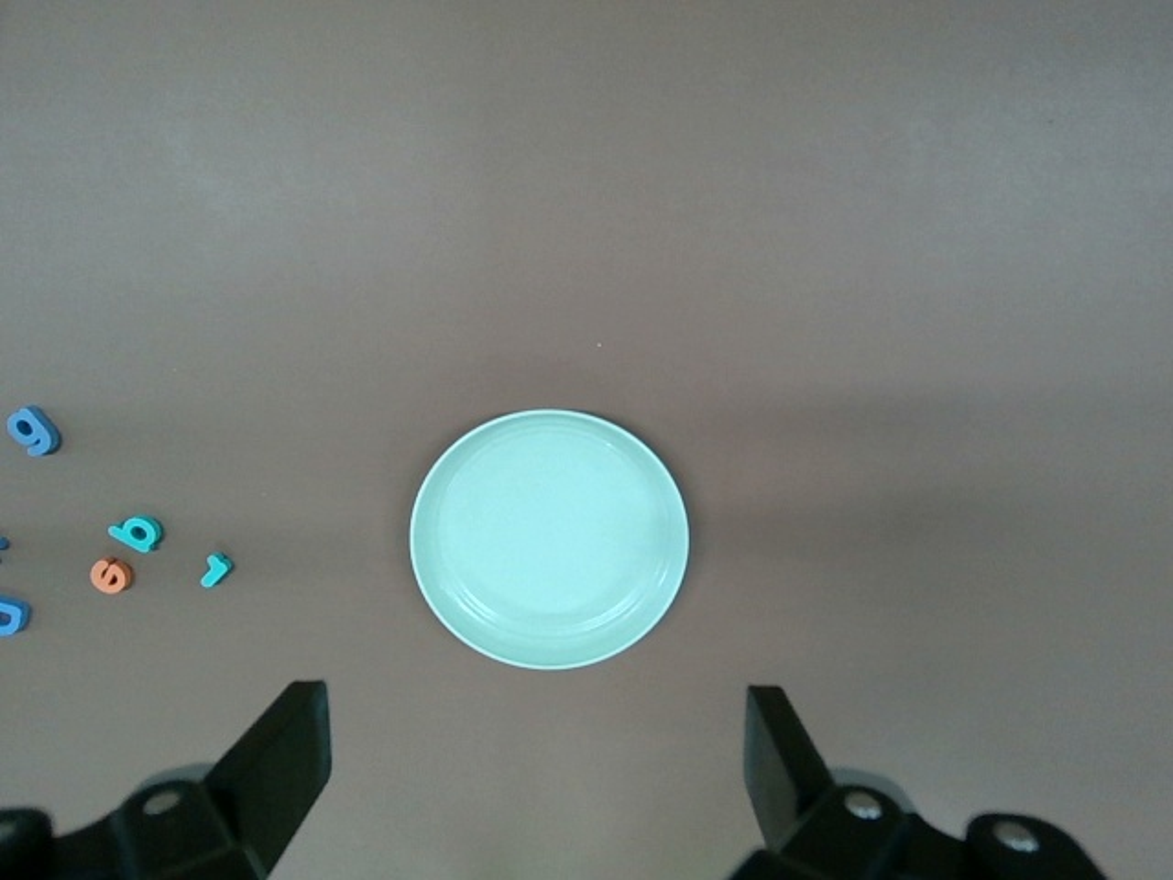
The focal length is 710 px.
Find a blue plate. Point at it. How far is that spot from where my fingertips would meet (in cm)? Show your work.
Where the fingertips would meet: pixel (544, 701), depth ≈ 16.4 cm
Blue plate: pixel (547, 521), depth ≈ 52.2 cm
Forward = object depth − fingertip depth = 52.2 − 16.4 = 35.8 cm
Right of the fingertips ≈ -2.1 cm
Down from the fingertips ≈ -0.2 cm
Straight-line distance = √(forward² + right² + down²) = √(35.8² + (-2.1)² + (-0.2)²) = 35.9 cm
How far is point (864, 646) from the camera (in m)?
0.552
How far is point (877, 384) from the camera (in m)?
0.503
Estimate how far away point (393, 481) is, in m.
0.518
